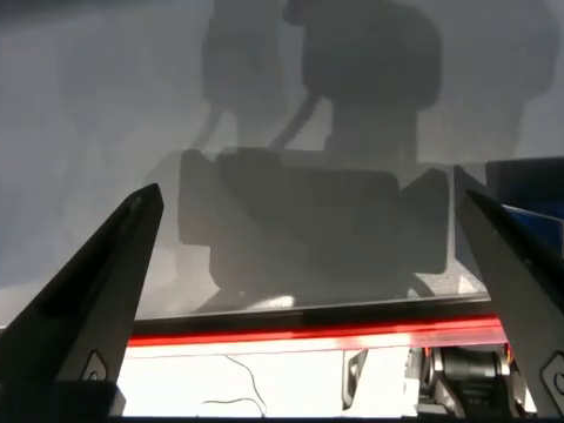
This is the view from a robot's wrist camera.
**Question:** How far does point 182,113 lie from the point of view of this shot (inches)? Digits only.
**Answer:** 6.0

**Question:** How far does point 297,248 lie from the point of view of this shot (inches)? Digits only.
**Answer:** 5.9

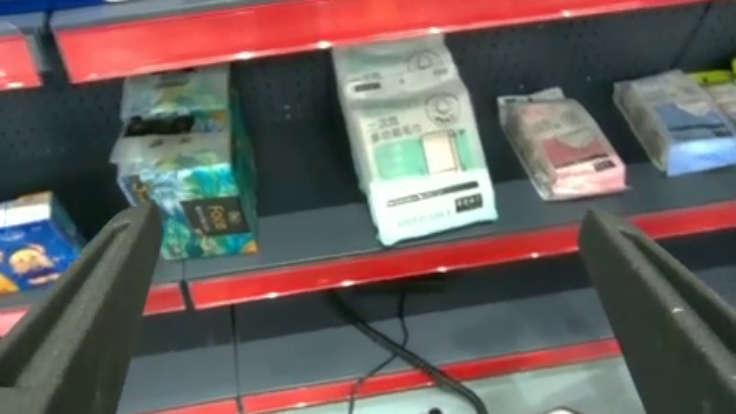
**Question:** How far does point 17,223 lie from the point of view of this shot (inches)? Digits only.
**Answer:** 24.3

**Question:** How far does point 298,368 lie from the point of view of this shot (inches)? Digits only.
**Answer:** 41.0

